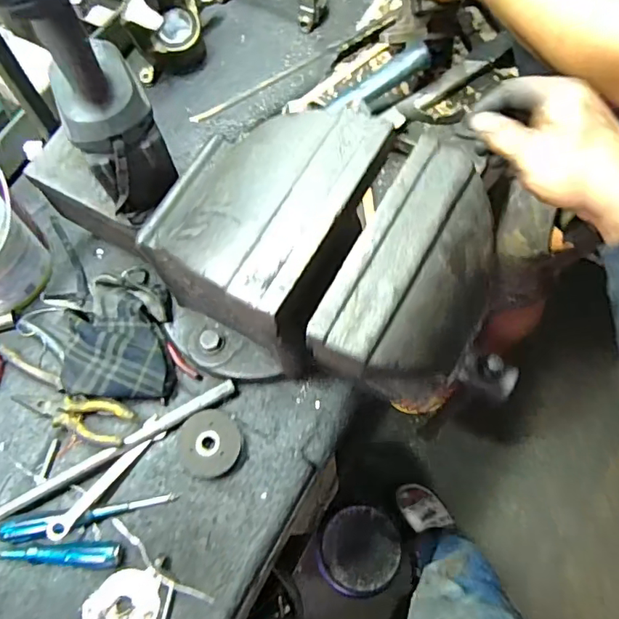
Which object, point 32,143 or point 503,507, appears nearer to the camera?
point 32,143

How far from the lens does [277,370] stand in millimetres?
601

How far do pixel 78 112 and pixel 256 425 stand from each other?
37.6 centimetres

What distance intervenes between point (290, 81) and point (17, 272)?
487 mm

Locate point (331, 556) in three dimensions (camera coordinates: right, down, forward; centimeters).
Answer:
(5.5, 61.8, 122.8)

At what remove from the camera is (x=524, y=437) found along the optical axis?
1.378m

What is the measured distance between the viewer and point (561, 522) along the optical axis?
51.56 inches

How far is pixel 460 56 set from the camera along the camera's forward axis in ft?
2.573

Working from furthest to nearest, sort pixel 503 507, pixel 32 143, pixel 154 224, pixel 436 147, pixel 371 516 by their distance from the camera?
1. pixel 503 507
2. pixel 371 516
3. pixel 32 143
4. pixel 154 224
5. pixel 436 147

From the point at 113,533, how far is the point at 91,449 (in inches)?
4.12

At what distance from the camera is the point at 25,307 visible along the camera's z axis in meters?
0.668

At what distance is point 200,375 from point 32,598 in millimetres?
309

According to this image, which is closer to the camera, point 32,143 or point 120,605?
point 120,605

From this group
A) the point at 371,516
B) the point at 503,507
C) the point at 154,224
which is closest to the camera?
the point at 154,224

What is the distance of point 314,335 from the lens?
0.365 meters

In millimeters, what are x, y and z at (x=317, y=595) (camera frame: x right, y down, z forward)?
(19, 726, 1239)

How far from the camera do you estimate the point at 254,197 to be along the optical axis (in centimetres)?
43.5

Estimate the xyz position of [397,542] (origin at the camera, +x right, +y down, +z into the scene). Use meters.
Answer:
(0.217, 0.579, 1.224)

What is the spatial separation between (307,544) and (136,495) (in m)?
0.812

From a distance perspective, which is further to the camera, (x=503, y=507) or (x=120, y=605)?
(x=503, y=507)

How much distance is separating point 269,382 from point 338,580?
0.818m

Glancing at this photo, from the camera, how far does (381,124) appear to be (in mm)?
434

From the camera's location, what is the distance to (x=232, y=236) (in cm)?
41.9
